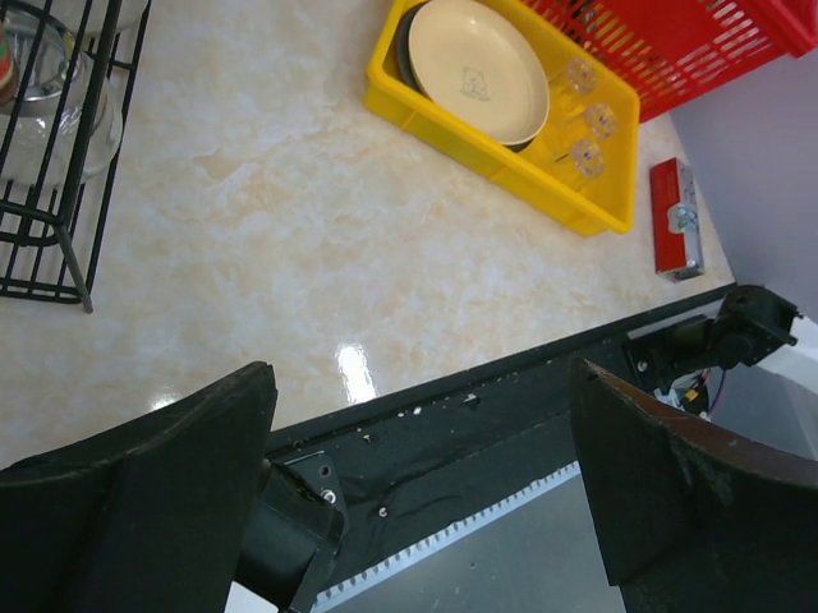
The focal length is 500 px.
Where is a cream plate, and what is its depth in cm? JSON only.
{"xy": [476, 64], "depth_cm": 62.3}
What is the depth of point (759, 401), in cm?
76.5
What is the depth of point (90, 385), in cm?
36.1
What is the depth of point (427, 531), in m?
0.449
